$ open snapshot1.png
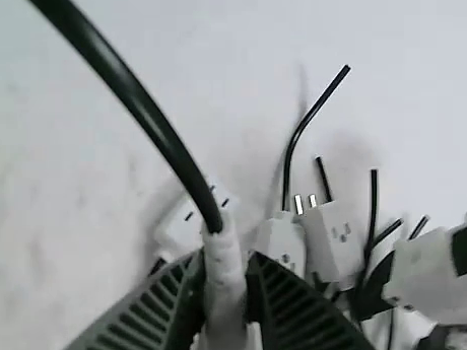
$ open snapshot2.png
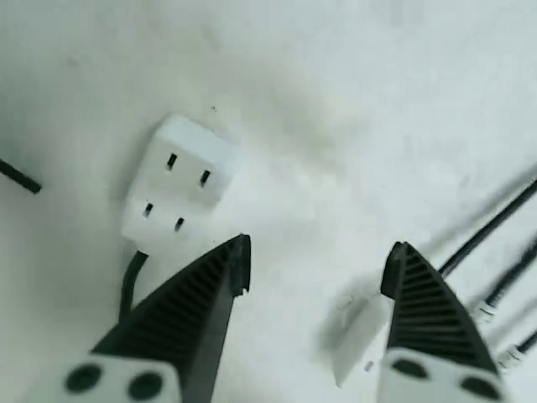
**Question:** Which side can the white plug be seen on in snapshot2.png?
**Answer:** left

